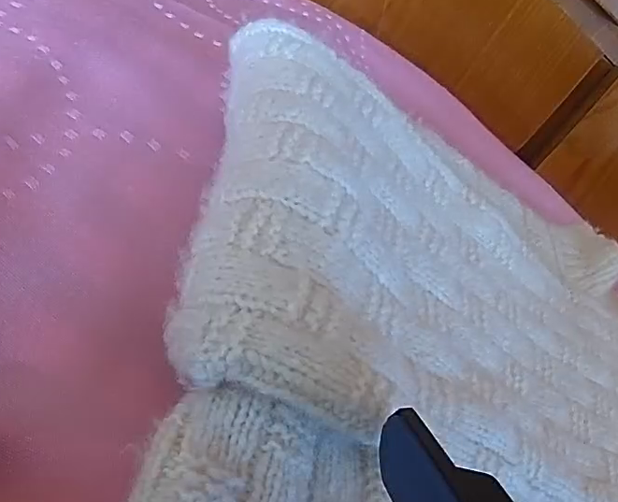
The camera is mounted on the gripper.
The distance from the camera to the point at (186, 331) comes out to 0.123 meters.
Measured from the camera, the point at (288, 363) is 0.124 meters away.
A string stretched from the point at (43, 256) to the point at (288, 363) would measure 0.063 meters.
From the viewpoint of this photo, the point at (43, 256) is 0.127 meters away.
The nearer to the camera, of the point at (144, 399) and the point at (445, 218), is the point at (144, 399).
